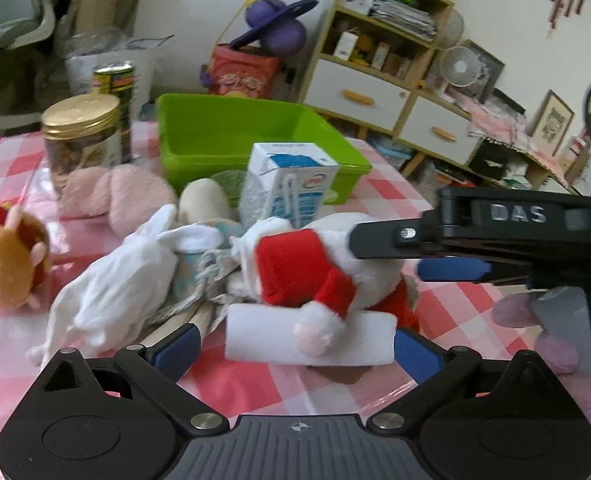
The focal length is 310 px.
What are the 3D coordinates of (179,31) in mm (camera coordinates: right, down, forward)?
(-491, -895, 1025)

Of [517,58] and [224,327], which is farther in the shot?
[517,58]

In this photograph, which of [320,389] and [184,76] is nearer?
[320,389]

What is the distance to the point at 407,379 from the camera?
23.2 cm

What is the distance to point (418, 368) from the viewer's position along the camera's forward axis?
0.344 feet

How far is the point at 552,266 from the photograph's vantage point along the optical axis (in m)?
0.105

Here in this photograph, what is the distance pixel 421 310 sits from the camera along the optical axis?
0.300 m

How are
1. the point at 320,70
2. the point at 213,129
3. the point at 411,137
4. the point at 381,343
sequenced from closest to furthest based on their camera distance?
the point at 381,343 → the point at 213,129 → the point at 320,70 → the point at 411,137

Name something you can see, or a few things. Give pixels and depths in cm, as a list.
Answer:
- flat white foam block (261, 336): 15.7 cm

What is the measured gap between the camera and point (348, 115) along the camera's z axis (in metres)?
1.065

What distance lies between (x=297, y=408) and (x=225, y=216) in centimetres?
16.3

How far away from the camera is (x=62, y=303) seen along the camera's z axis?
159mm

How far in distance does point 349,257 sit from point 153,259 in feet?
0.415

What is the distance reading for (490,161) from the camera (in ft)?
3.709

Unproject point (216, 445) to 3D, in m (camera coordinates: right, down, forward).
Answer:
(-0.015, 0.039, 0.048)

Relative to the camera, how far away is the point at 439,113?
1.038 m

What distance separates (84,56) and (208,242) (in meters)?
1.026

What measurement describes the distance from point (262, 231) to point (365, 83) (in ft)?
3.187
